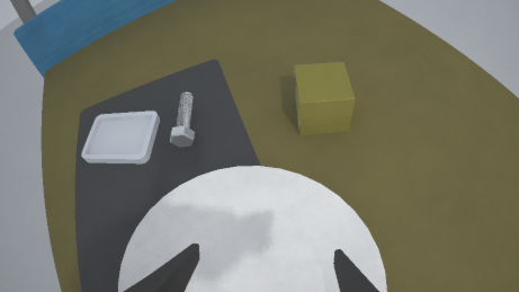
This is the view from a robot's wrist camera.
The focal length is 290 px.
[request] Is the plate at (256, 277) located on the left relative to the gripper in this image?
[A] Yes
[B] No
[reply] [A] Yes
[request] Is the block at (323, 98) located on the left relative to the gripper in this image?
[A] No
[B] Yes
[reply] [A] No
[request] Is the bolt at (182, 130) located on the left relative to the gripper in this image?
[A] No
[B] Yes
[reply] [B] Yes
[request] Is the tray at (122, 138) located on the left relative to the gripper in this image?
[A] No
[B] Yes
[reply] [B] Yes
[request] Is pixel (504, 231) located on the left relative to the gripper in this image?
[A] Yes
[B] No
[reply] [B] No
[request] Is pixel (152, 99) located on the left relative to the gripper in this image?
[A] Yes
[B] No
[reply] [A] Yes
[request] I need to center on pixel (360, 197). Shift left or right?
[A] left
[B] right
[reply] [B] right
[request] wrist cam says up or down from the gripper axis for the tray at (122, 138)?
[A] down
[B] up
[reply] [B] up
